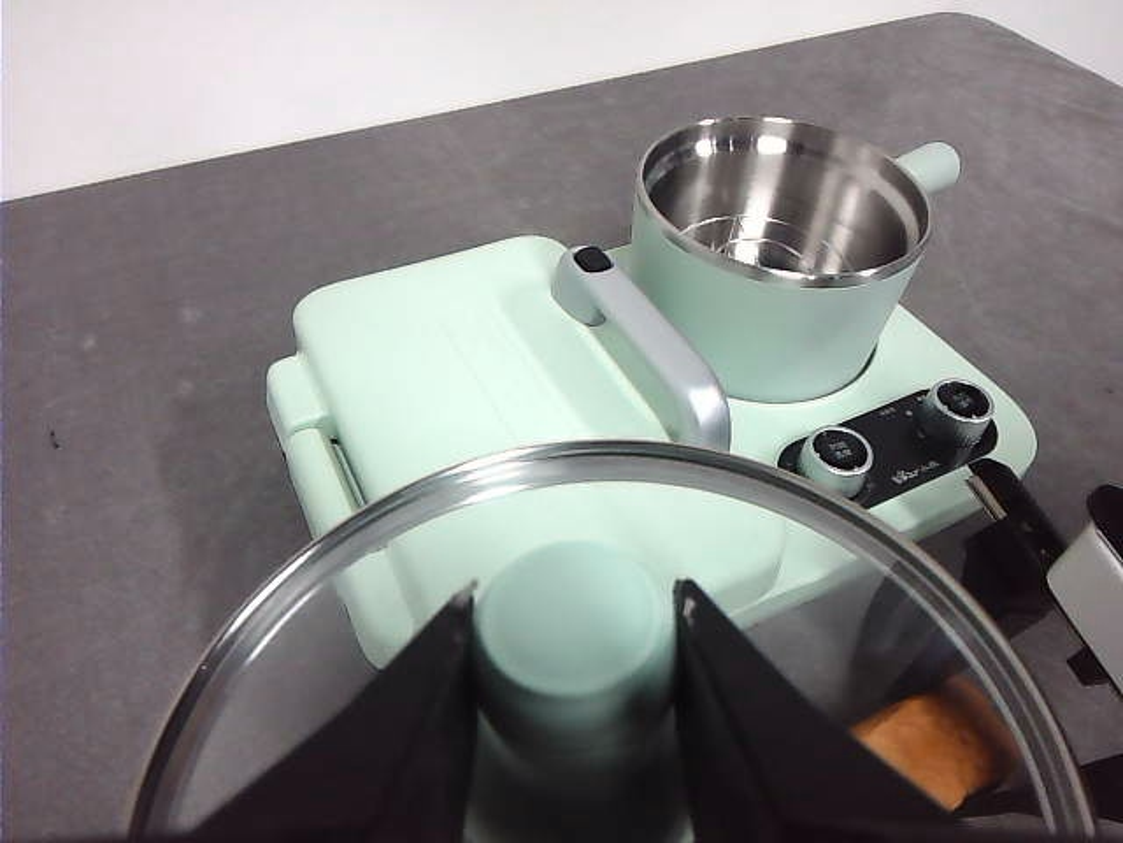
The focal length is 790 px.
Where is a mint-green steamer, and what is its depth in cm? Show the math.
Position in the image: (774, 299)
Edges: (634, 214), (897, 302)
Apparent size = √((897 − 634)² + (302 − 214)²) = 277 px
Actual size ≈ 14.3 cm
Distance from the camera = focal length × actual size ÷ apparent size = 790 × 14.3 ÷ 277 = 40.8 cm
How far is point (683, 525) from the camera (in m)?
0.191
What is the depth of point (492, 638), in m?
0.103
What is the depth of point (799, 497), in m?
0.182
